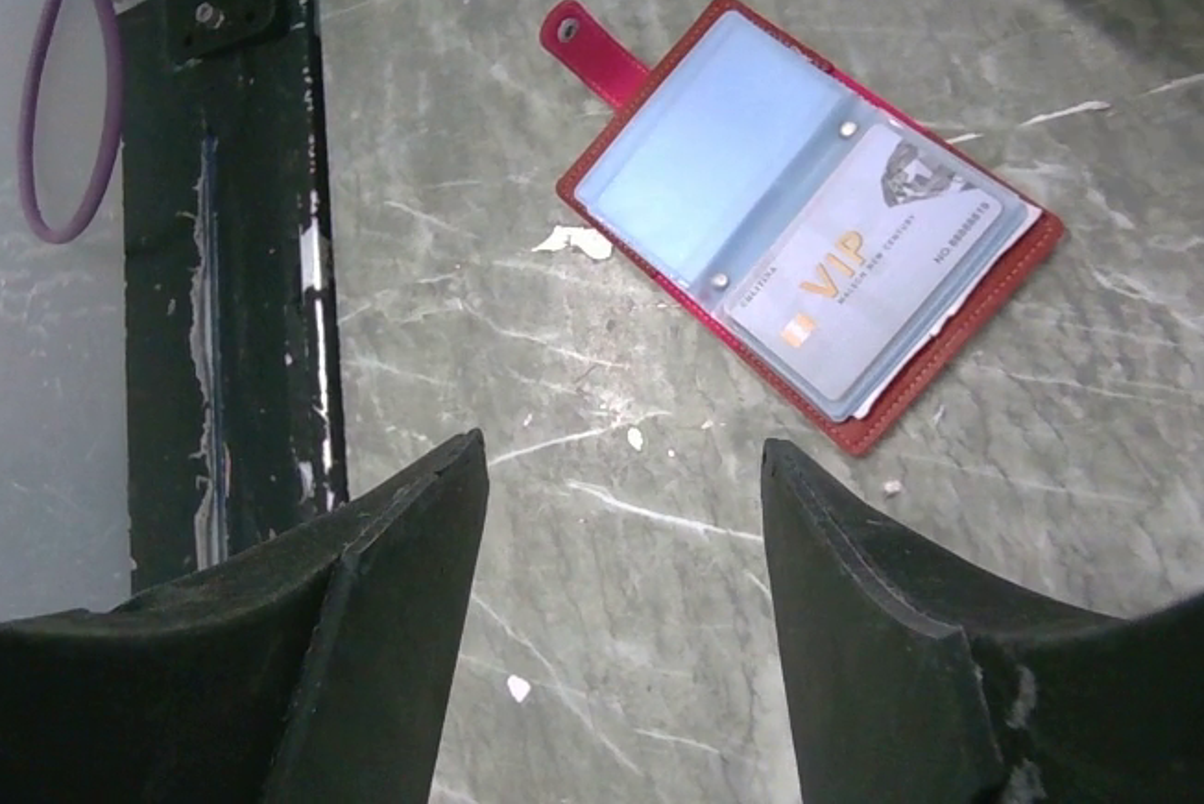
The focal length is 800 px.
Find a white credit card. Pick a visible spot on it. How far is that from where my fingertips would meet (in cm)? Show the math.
Where the fingertips would meet: pixel (618, 457), depth ≈ 14.9 cm
White credit card: pixel (892, 220), depth ≈ 27.4 cm
Forward = object depth − fingertip depth = 27.4 − 14.9 = 12.5 cm
Right of the fingertips ≈ 8.9 cm
Down from the fingertips ≈ -6.5 cm
Total distance = √(forward² + right² + down²) = √(12.5² + 8.9² + (-6.5)²) = 16.7 cm
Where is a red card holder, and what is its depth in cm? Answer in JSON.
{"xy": [578, 41], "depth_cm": 31.2}
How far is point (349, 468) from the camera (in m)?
0.35
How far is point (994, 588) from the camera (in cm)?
7.9
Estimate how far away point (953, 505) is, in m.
0.27
